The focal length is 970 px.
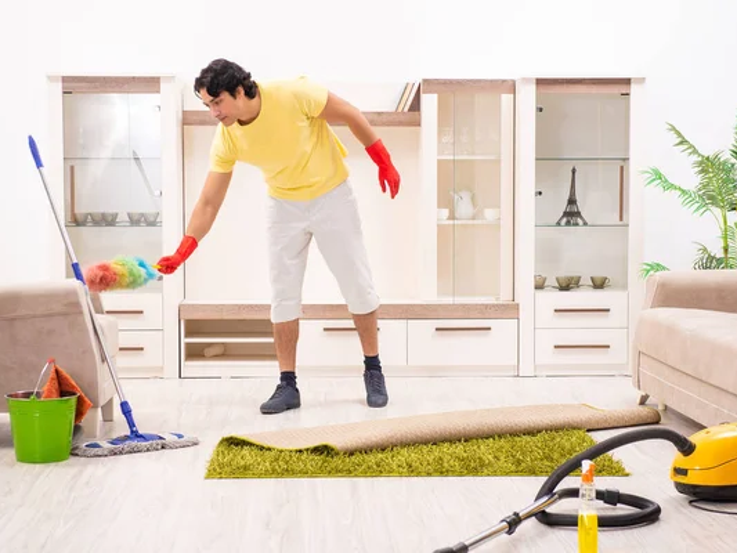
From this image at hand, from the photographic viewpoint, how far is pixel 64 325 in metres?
3.28

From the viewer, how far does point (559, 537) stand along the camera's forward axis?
2.21 m

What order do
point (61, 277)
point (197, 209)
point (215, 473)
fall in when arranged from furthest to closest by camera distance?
point (61, 277) → point (197, 209) → point (215, 473)

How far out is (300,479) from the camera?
9.06 feet

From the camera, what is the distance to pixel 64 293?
328cm

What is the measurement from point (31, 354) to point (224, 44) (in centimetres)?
250

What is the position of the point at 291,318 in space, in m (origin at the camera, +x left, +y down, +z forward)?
(0.33, 0.18, 4.12)

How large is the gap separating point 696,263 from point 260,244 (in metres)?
2.28

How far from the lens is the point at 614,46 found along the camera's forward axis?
5368 millimetres

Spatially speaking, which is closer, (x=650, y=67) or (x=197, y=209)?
(x=197, y=209)

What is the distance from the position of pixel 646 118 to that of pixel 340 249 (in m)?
2.27

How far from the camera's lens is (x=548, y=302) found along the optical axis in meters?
4.90

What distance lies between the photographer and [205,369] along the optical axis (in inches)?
193

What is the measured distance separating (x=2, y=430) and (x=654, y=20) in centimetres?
400

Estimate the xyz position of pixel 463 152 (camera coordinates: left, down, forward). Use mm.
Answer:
(-485, -629, 4949)

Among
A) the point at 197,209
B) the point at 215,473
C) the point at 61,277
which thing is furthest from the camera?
the point at 61,277

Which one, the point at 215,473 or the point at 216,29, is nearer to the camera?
the point at 215,473

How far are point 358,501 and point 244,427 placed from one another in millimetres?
1138

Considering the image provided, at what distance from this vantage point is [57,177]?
4868 mm

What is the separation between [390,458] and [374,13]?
3.04 meters

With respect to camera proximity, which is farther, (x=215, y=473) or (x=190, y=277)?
(x=190, y=277)

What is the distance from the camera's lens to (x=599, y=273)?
497 cm

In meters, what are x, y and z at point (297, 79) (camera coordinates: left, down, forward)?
(0.28, -0.79, 3.89)
